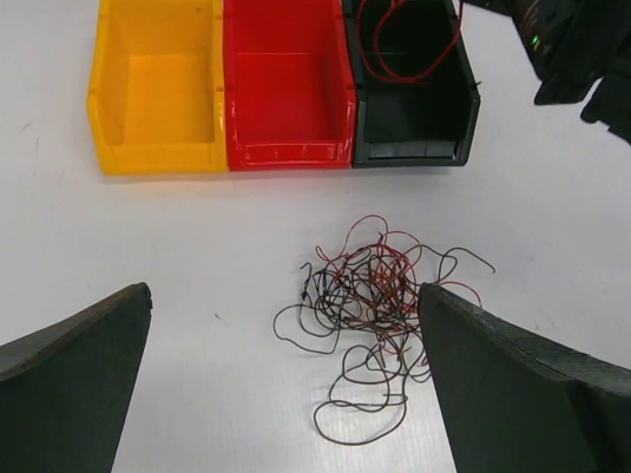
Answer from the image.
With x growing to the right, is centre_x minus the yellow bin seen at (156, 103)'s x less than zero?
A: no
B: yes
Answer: A
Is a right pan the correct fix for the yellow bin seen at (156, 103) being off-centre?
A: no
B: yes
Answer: A
